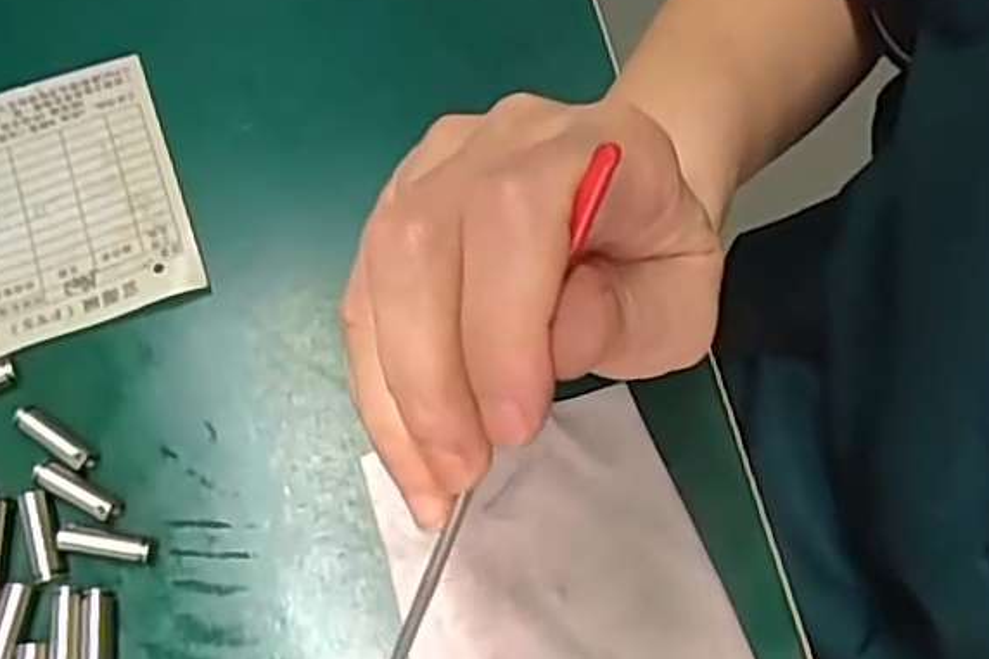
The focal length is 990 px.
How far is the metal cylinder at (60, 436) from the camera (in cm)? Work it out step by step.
Opposite edges: (16, 410), (93, 467)
Real size ≈ 2.7 cm
Apparent size = √((93 − 16)² + (467 − 410)²) = 96 px
Depth = focal length × real size ÷ apparent size = 990 × 2.7 ÷ 96 = 27.8 cm
